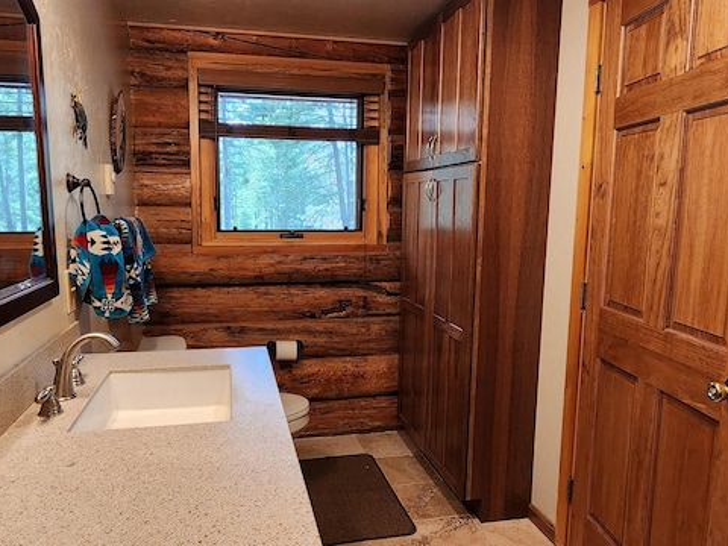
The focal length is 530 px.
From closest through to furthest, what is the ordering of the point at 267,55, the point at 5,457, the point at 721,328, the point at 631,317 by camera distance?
the point at 5,457, the point at 721,328, the point at 631,317, the point at 267,55

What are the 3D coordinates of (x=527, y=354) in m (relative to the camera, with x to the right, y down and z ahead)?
(0.69, 0.35, 2.29)

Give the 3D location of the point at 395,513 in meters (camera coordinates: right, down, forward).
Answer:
(0.14, 1.08, 2.40)

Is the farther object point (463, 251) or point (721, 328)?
point (463, 251)

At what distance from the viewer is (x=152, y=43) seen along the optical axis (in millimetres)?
2793

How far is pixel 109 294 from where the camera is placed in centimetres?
176

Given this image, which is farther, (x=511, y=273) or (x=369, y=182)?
(x=369, y=182)

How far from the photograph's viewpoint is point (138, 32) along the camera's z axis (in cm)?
276

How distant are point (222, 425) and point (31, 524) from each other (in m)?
0.43

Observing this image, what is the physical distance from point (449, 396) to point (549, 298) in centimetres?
67

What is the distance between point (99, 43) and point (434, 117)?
1509 millimetres

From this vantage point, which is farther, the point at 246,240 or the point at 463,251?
the point at 246,240

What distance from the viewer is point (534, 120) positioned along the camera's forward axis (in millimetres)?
2175

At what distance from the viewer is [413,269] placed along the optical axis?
2960 mm

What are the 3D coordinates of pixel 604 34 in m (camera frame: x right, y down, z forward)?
(0.81, -0.81, 1.83)

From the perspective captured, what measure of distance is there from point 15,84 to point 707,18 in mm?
1740

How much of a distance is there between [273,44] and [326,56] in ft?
0.99

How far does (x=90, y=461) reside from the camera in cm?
103

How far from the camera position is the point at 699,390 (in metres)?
1.42

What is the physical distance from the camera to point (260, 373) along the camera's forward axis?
159 cm

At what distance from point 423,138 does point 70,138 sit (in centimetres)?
167

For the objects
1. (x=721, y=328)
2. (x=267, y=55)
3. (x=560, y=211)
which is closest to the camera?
(x=721, y=328)

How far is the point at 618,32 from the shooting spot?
1748mm
